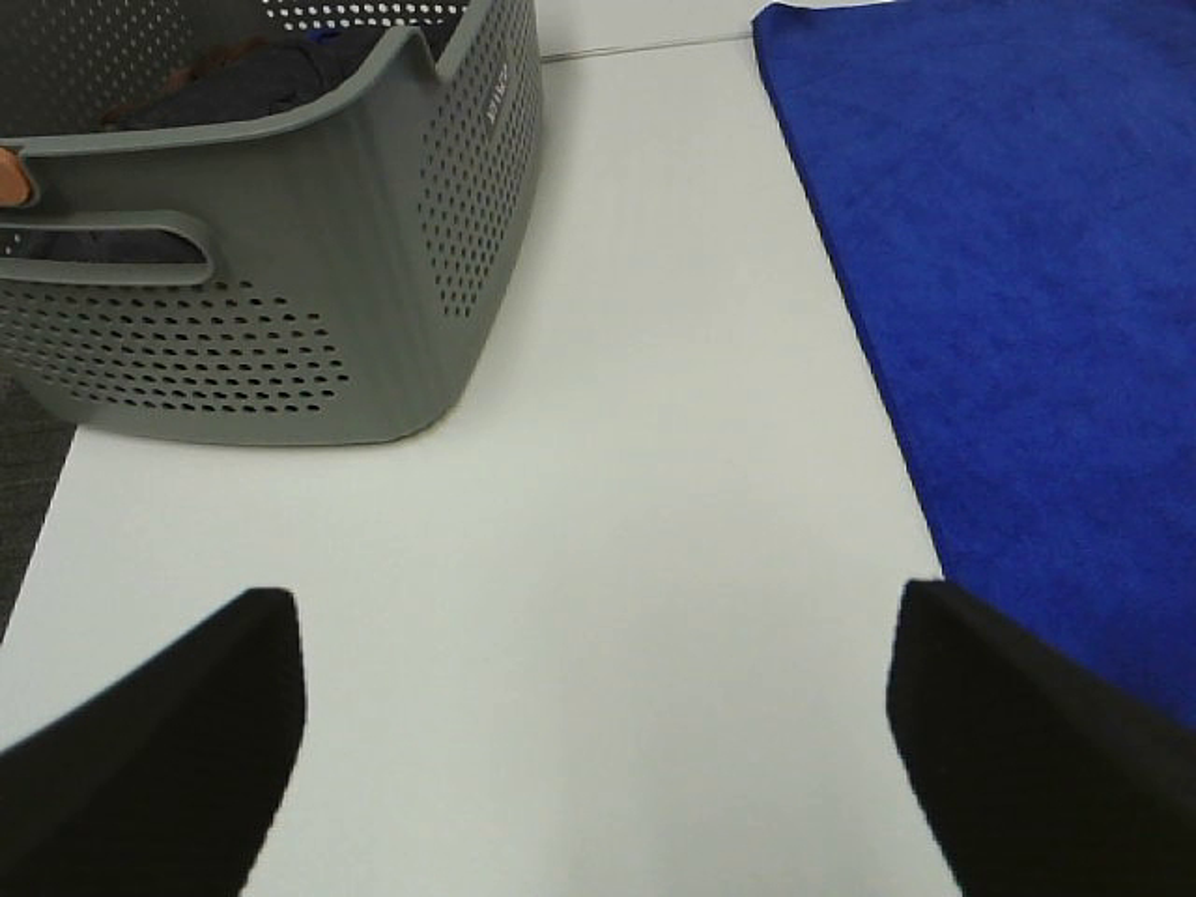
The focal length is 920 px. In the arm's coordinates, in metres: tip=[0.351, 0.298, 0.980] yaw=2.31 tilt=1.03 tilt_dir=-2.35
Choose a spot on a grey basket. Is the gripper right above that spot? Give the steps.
Grey basket: at (355, 219)
Going straight down, the gripper lands: below the picture
Gap right in the picture ~ -0.101 m
Gap up in the picture ~ 0.234 m
Picture right, in the arm's axes = (cos(yaw), sin(yaw)) = (cos(2.31), sin(2.31)) = (-0.674, 0.739)
Picture up, in the arm's axes = (-sin(yaw), cos(yaw)) = (-0.739, -0.674)
Move = gap right * picture right + gap up * picture up = -0.101 * (-0.674, 0.739) + 0.234 * (-0.739, -0.674) = (-0.105, -0.232) m
Target = tip + move = (0.351, 0.298) + (-0.105, -0.232) = (0.246, 0.066) m
Length of the move = sqrt((-0.105)**2 + (-0.232)**2) = 0.255 m
Lined up (within 0.02 m)? 0.255 >= 0.02, so no
